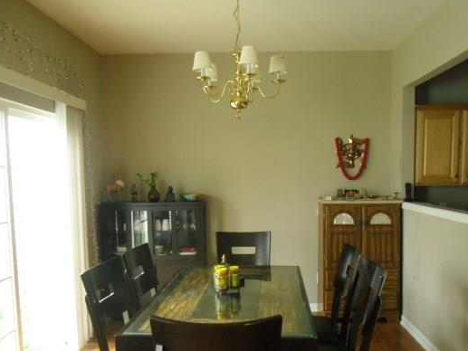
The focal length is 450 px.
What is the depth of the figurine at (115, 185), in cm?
456.1
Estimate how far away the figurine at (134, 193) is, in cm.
455.1
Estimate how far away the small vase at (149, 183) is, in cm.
451.4
